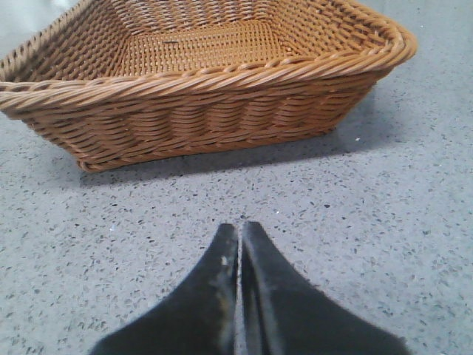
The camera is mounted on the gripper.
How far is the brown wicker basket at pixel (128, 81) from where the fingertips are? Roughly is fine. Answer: About 11 cm.
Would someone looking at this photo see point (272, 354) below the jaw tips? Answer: Yes.
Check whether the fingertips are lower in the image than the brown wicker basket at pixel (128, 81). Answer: Yes.
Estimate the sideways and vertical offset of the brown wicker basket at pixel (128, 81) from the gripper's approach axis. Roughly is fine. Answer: Left: 5 cm, then up: 5 cm.
